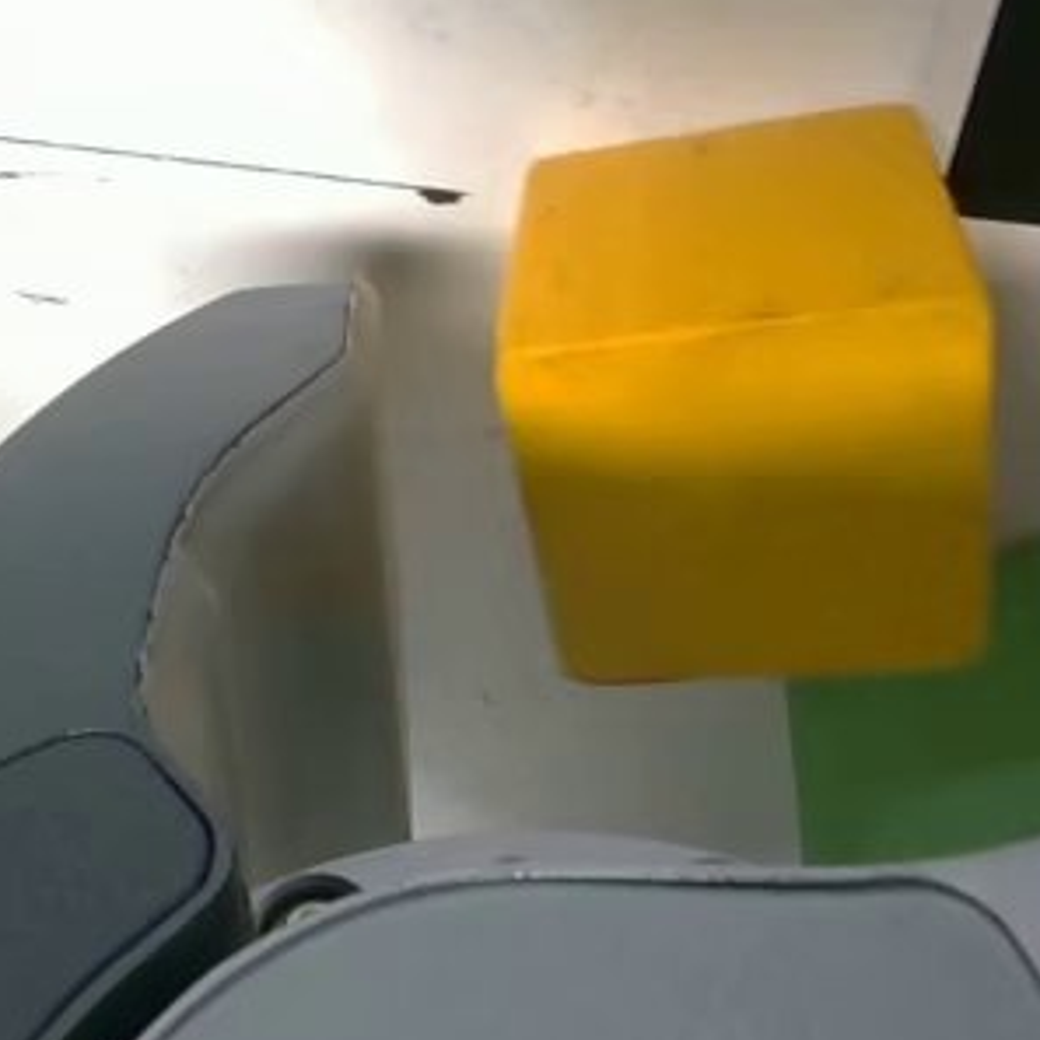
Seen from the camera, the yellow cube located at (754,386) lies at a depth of 10.9 centimetres.
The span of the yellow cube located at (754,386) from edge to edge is 3.9 centimetres.
